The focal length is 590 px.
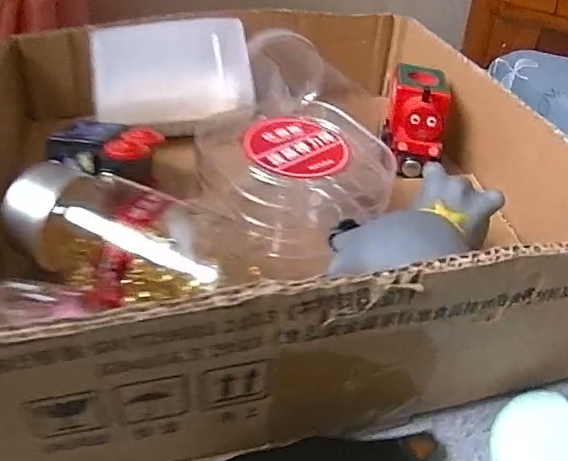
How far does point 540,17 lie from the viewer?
3.012 ft

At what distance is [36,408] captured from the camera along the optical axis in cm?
14.2

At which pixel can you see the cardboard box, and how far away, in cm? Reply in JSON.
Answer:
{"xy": [400, 337], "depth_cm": 16.8}

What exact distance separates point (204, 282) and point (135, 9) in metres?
0.91

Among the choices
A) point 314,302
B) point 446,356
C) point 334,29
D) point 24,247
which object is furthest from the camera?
point 334,29

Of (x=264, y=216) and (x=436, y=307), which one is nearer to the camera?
(x=436, y=307)

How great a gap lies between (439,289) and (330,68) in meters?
0.24

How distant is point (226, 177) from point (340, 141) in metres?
0.05

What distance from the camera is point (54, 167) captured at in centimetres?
21.1

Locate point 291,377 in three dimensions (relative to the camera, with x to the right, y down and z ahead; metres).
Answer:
(0.002, 0.042, 0.165)

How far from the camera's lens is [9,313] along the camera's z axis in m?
0.17

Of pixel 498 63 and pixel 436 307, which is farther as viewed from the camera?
pixel 498 63

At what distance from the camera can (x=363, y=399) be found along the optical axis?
0.18 meters

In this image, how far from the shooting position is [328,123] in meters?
0.26

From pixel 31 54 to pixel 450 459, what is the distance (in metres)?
0.30

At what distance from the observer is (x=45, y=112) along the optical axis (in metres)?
0.34

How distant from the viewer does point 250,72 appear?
31.7cm

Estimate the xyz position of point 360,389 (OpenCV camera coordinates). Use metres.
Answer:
(0.025, 0.050, 0.180)

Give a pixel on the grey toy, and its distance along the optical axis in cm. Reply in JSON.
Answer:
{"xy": [415, 219], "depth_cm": 21.3}
